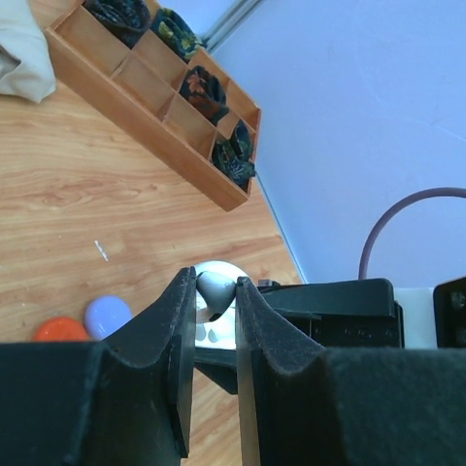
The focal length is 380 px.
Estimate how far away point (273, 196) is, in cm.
82.6
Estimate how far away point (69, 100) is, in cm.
47.8
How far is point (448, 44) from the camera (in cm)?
58.5
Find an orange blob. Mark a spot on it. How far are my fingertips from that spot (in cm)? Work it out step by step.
Where the fingertips would meet: pixel (215, 283), depth ≈ 14.9 cm
Orange blob: pixel (59, 329), depth ≈ 33.5 cm
Forward = object depth - fingertip depth = 33.5 - 14.9 = 18.6 cm
Right of the fingertips ≈ -14.0 cm
Down from the fingertips ≈ 6.4 cm
Distance = √(forward² + right² + down²) = √(18.6² + (-14.0)² + 6.4²) = 24.1 cm
